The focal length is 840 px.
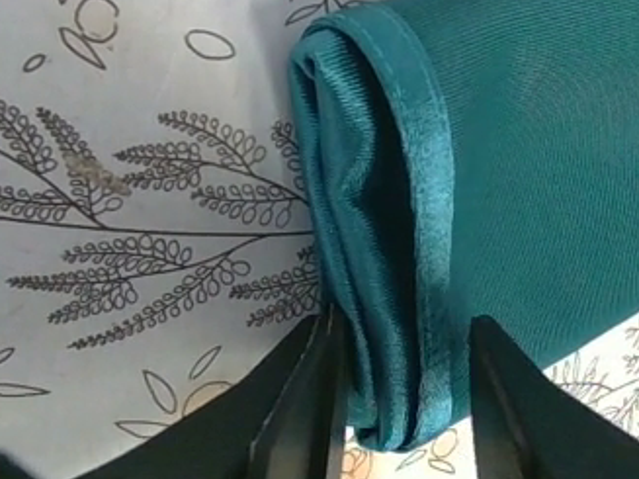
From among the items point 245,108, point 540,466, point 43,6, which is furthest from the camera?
point 245,108

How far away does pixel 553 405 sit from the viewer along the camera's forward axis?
96 mm

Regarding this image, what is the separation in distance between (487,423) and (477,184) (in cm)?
4.2

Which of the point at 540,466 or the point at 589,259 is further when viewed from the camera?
the point at 589,259

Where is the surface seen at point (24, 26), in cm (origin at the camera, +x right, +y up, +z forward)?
(-3.6, 2.6, 10.7)

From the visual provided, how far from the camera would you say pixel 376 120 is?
0.404 feet

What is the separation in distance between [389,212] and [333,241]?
1.2cm

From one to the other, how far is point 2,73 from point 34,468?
6.0 centimetres

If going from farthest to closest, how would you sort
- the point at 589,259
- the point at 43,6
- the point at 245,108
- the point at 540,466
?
1. the point at 589,259
2. the point at 245,108
3. the point at 43,6
4. the point at 540,466

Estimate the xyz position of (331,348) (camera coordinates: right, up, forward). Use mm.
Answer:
(2, -17, 129)

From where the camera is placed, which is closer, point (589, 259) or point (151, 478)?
point (151, 478)

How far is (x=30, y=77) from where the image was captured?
110 mm

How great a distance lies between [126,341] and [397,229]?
1.77 inches

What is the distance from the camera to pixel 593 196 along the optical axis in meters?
0.15

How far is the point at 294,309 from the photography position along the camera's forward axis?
0.15 meters

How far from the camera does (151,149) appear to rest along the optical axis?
4.82 inches

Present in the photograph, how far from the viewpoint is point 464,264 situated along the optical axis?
0.458ft

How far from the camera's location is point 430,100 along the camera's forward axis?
0.12m

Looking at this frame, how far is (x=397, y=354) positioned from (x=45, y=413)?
0.06 meters

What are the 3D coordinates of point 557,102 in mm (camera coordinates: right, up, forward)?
(41, 23, 139)

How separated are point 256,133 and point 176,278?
25 mm

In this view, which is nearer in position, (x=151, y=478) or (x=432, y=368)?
(x=151, y=478)

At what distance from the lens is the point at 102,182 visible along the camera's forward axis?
121 mm
